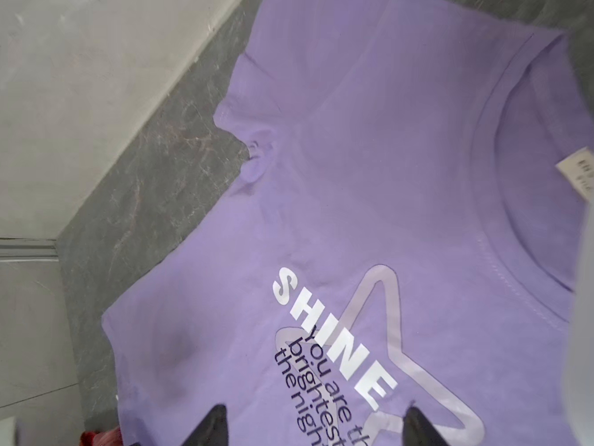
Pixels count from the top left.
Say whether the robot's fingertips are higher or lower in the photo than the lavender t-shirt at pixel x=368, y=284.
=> Lower.
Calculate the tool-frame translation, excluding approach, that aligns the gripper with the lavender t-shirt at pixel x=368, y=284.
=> Right: 1.8 inches, then down: 1.9 inches.
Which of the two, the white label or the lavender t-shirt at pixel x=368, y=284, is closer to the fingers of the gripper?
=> The lavender t-shirt.
